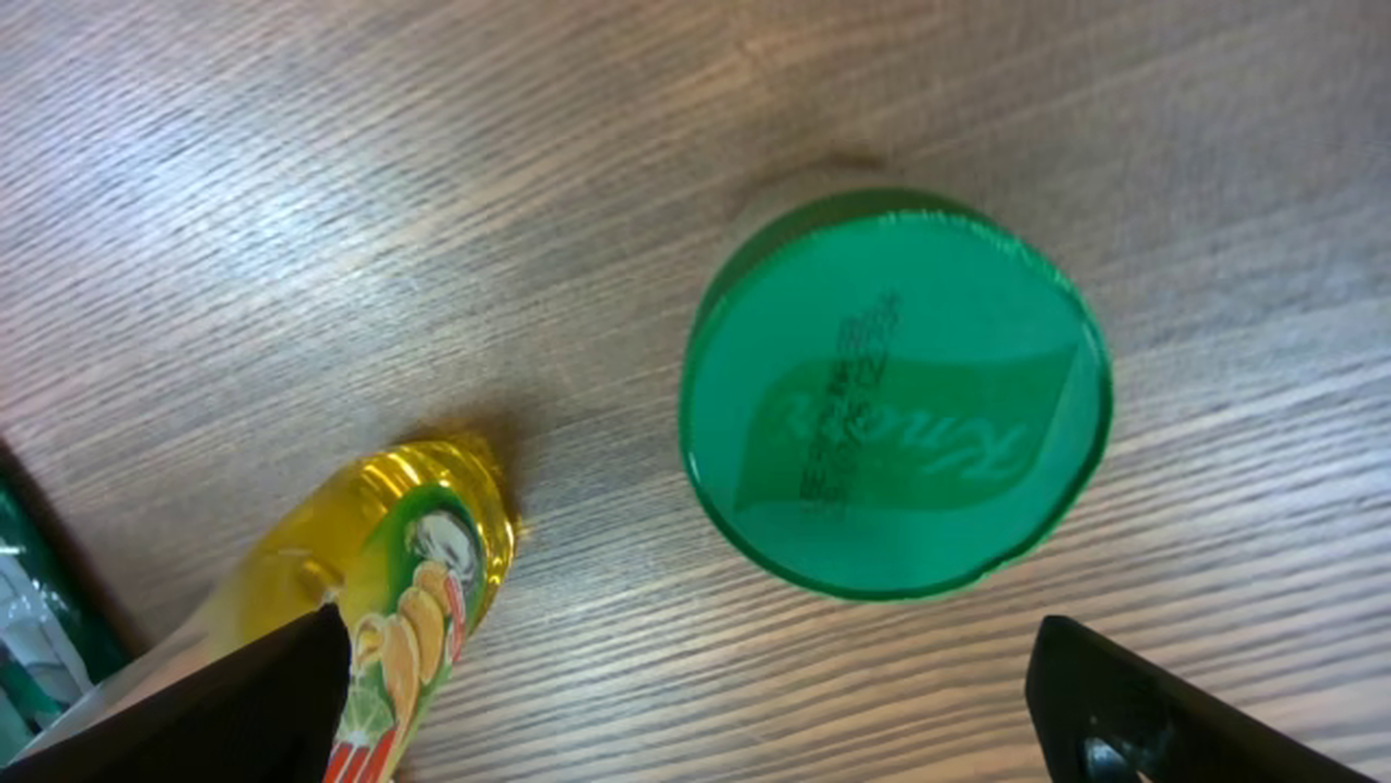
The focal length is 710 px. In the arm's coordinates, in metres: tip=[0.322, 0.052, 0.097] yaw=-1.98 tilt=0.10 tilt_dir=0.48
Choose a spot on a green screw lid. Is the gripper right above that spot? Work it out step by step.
Green screw lid: pixel (896, 383)
Going straight down, the gripper lands at: (700, 539)
Error right in the picture ≈ 0.029 m
Error up in the picture ≈ 0.029 m
Picture right, in the arm's axes = (cos(yaw), sin(yaw)) = (cos(-1.98), sin(-1.98)) = (-0.398, -0.917)
Picture up, in the arm's axes = (-sin(yaw), cos(yaw)) = (0.917, -0.398)
Move = error right × picture right + error up × picture up = 0.029 × (-0.398, -0.917) + 0.029 × (0.917, -0.398) = (0.015, -0.038) m
Target = tip + move = (0.322, 0.052) + (0.015, -0.038) = (0.337, 0.014) m
Length of the move = √(0.015² + (-0.038)²) = 0.041 m
Lined up (within 0.02 m)? 0.041 ≥ 0.02, so no
